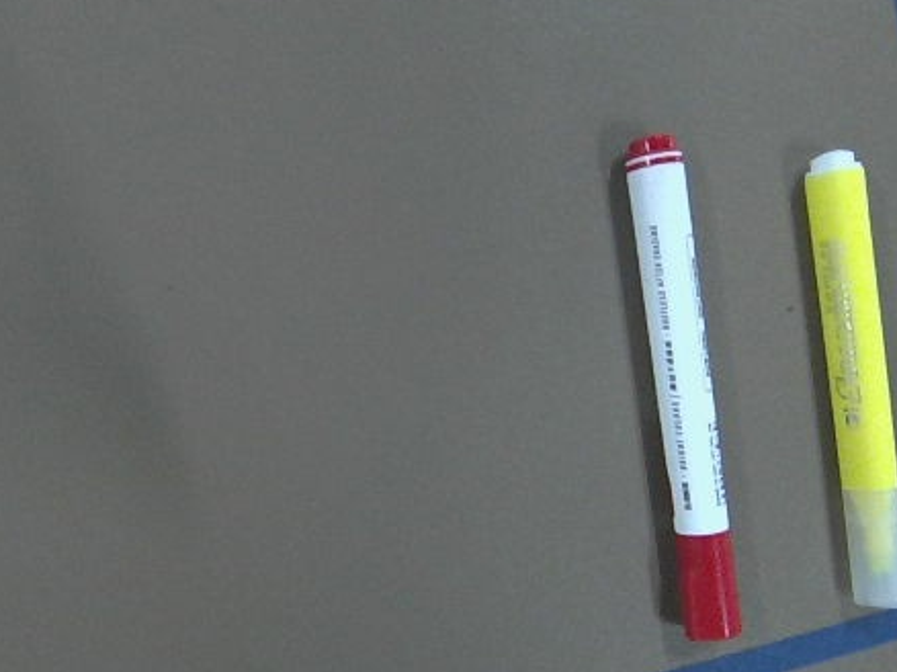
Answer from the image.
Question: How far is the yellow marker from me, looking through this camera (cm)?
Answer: around 27.0 cm

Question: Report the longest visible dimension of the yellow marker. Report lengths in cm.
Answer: around 13.2 cm

